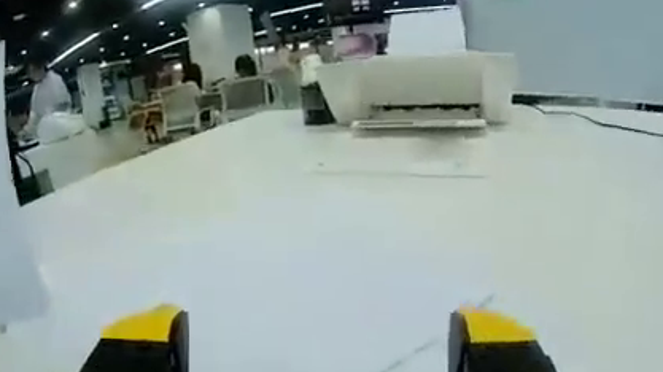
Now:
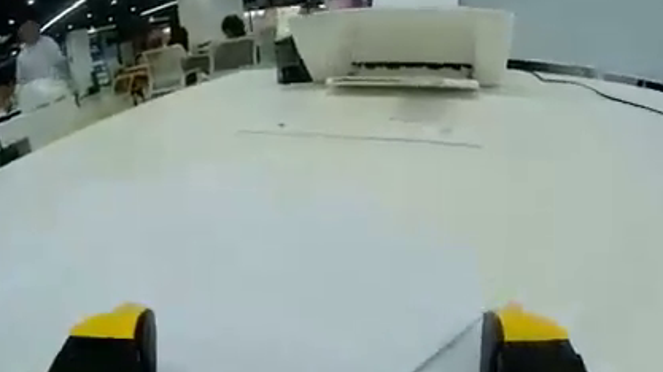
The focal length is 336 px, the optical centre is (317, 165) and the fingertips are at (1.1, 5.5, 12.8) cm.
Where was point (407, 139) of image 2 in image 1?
[423, 174]
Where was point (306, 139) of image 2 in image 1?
[330, 177]
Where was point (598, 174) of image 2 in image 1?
[590, 194]
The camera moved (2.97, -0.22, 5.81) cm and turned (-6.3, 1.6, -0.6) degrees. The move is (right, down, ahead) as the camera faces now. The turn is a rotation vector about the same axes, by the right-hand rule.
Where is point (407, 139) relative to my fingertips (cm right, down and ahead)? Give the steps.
Same point in image 1: (423, 174)
Lens distortion: too large to triangulate
Estimated depth: about 32.9 cm
Right of the camera: about 9.1 cm
Down from the camera: about -2.7 cm
Offset = (right, down, depth) - fingertips = (9.1, -2.7, 32.9) - (1.1, 5.5, 12.8) = (8.0, -8.2, 20.1) cm
Would closing now pinch that exact spot? no
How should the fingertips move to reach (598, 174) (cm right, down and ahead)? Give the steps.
Same point in image 1: (590, 194)
Lens distortion: too large to triangulate
Estimated depth: about 21.3 cm
Right of the camera: about 24.1 cm
Down from the camera: about 0.7 cm
Offset = (right, down, depth) - fingertips = (24.1, 0.7, 21.3) - (1.1, 5.5, 12.8) = (23.0, -4.8, 8.5) cm
Would closing now pinch that exact spot? no
